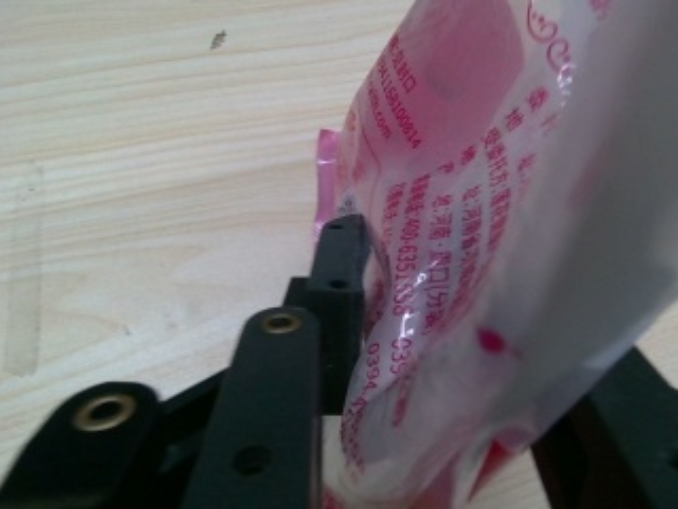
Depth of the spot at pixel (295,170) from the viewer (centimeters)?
Depth: 18.6 cm.

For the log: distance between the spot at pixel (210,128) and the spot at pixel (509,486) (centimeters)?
Around 17.2 cm, point to point.

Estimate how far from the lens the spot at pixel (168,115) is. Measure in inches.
It's 7.9 in away.

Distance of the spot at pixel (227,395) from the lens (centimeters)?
Looks like 6.0 cm.

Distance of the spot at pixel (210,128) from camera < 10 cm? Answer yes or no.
No.

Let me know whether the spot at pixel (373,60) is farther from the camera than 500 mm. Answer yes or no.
No.

